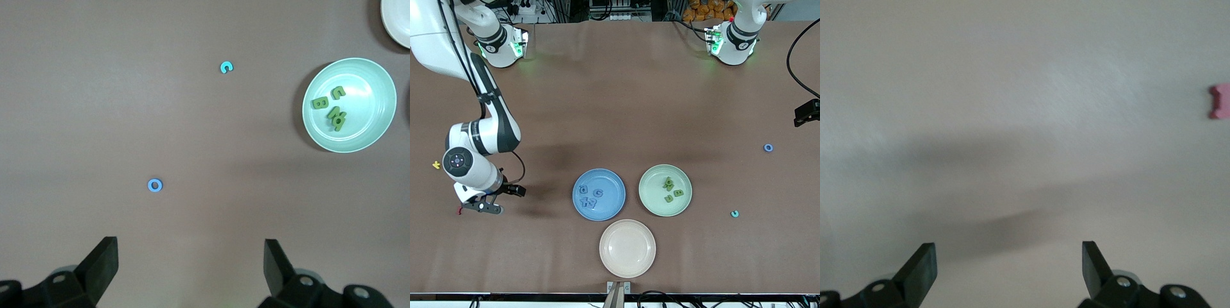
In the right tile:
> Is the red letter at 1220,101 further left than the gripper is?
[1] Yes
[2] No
[2]
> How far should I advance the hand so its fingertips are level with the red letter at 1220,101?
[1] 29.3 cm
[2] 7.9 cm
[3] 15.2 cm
[2]
